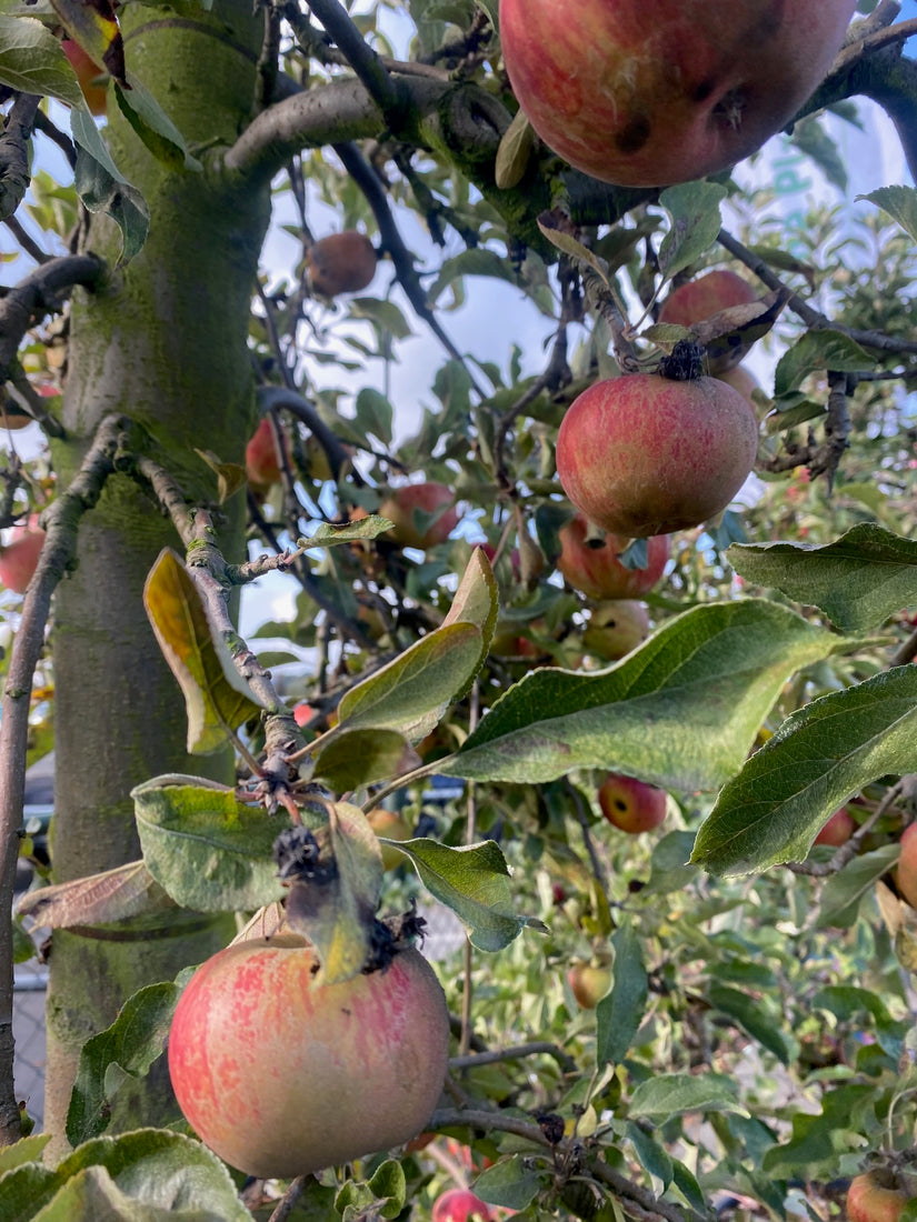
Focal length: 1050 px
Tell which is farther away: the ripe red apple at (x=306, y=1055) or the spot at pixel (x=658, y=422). The spot at pixel (x=658, y=422).
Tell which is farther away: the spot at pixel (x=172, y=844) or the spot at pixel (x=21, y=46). The spot at pixel (x=21, y=46).
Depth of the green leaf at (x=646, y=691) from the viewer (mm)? Roughly 283 mm.
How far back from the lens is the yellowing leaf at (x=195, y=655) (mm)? Roughly 282 mm.
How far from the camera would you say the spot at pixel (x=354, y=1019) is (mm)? Roughly 271 mm.
